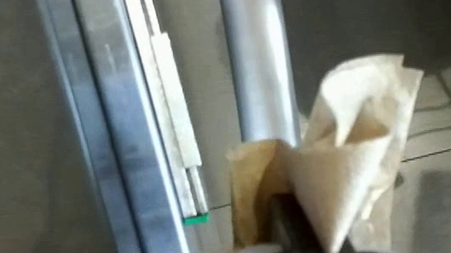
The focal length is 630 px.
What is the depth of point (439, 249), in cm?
105.6
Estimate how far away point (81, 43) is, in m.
0.194
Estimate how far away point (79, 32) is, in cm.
20.1
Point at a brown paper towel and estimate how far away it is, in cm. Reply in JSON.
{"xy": [339, 169], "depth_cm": 13.7}
